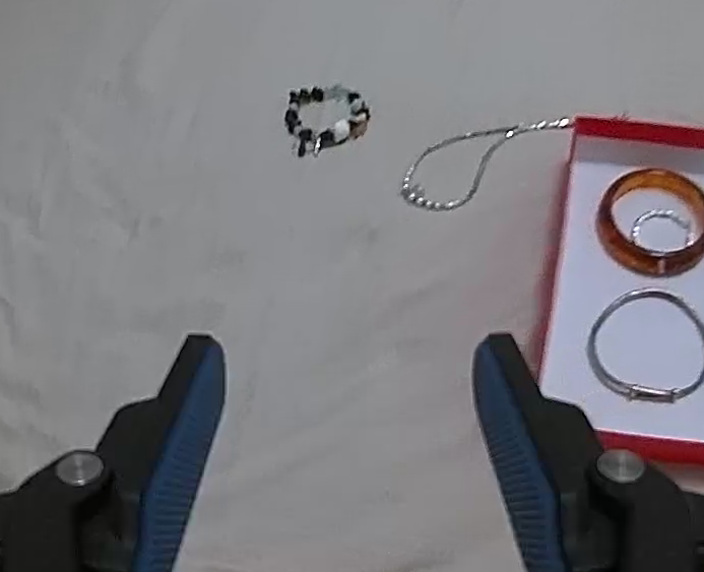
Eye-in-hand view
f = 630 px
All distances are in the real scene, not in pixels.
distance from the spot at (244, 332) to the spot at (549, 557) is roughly 31.4 cm
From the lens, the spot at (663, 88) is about 42.8 cm away.
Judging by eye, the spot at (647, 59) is 45.1 cm from the camera.
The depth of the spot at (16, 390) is 37.2 cm.
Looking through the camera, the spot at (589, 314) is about 33.5 cm away.
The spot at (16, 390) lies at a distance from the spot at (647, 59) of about 54.1 cm.
